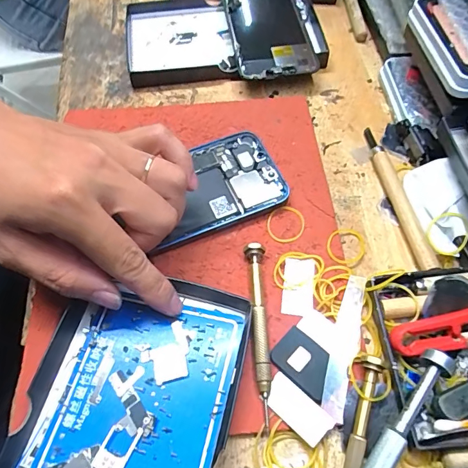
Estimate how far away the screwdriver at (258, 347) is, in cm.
24.6
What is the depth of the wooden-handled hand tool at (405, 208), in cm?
29.7
